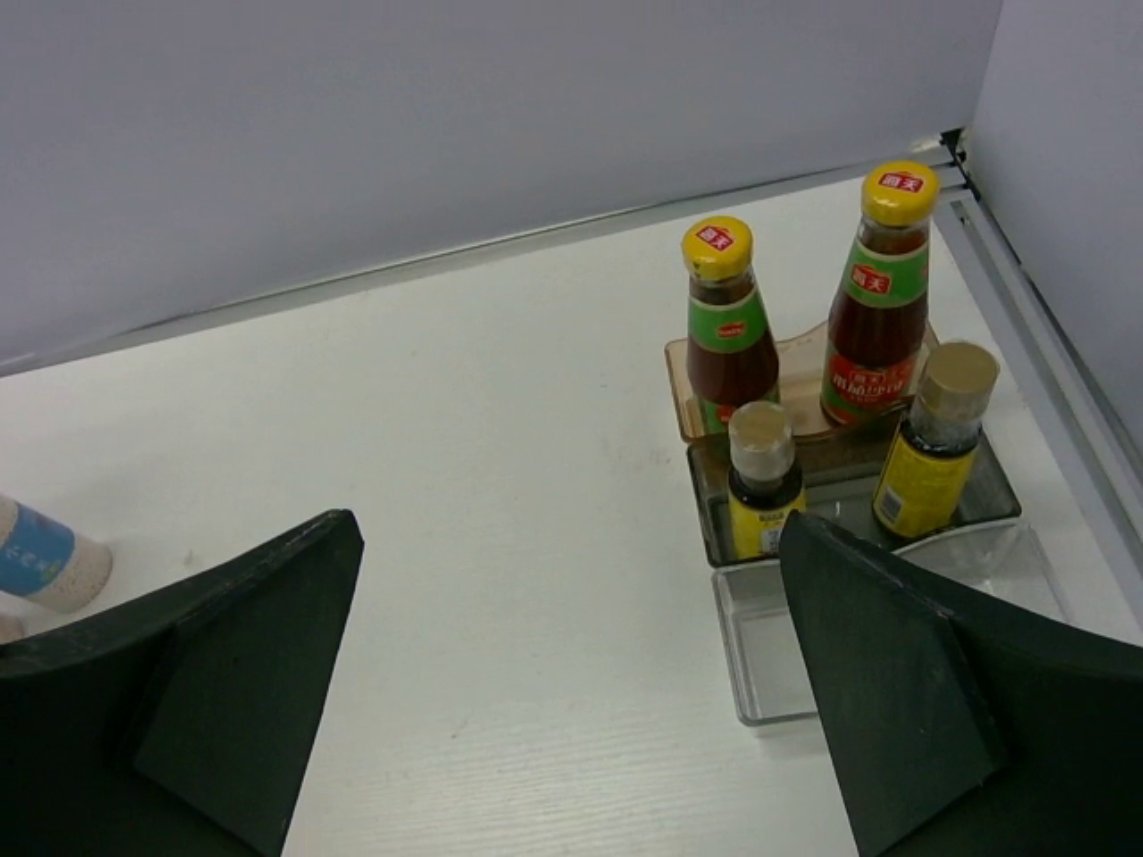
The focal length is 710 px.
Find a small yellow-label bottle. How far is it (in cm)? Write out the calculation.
Pixel: (768, 490)
Opposite edges: (729, 480), (800, 480)
Size in the image = 800 - 729 = 71 px
True size: about 3.3 cm
Distance = focal length * true size / size in the image = 710 * 3.3 / 71 = 33.0 cm
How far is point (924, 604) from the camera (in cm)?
9.0
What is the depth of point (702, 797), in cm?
37.4
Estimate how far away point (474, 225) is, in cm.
67.1
